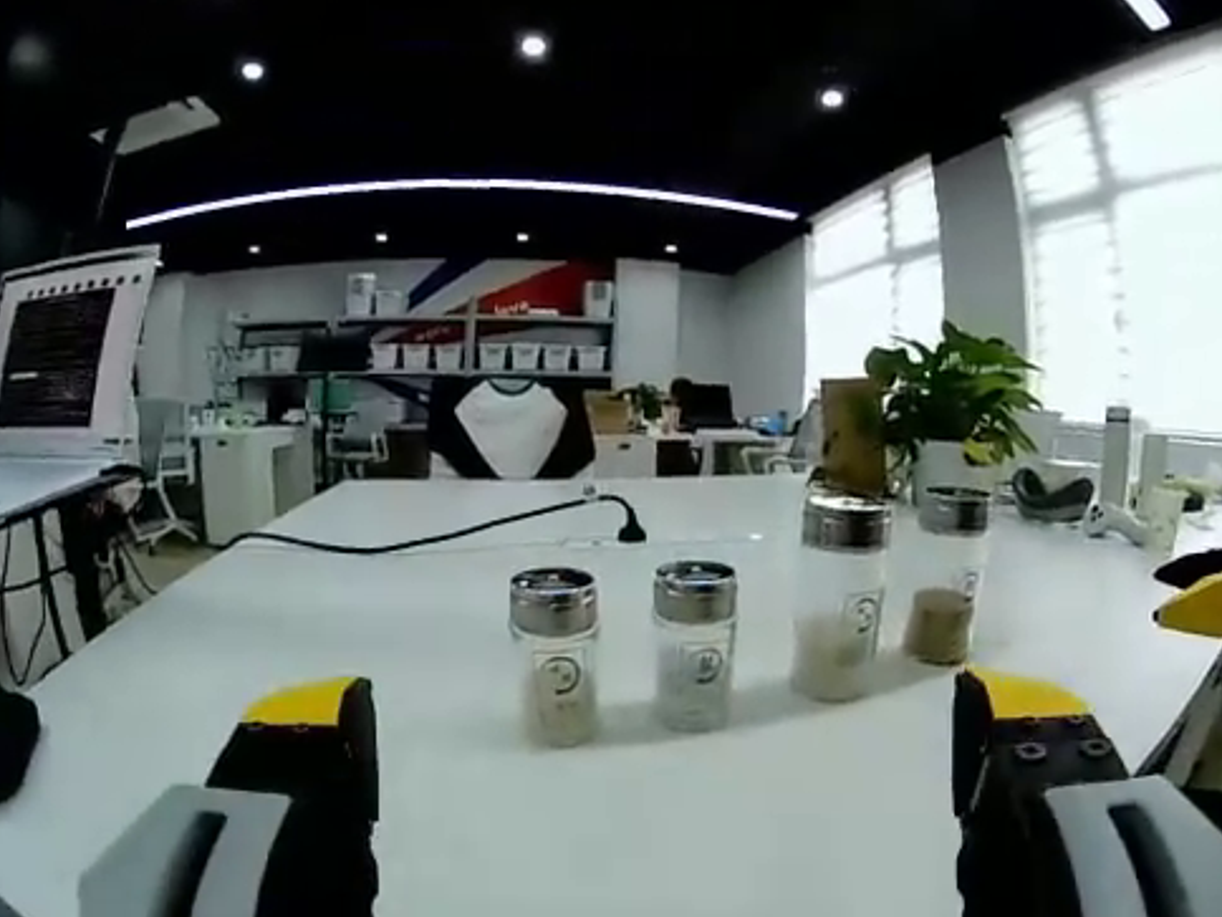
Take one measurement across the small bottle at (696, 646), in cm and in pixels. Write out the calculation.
True size ≈ 3.9 cm
Edge pixels: (657, 646), (733, 646)
Size in the image = 733 - 657 = 76 px
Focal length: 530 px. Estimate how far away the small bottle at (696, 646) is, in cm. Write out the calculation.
Depth = focal length × true size / size in the image = 530 × 3.9 / 76 = 27.2 cm
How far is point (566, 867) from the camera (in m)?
0.154
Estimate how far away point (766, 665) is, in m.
0.339
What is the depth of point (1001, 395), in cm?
85.1
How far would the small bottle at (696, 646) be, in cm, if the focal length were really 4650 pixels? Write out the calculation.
Depth = focal length × true size / size in the image = 4650 × 3.9 / 76 = 238.6 cm
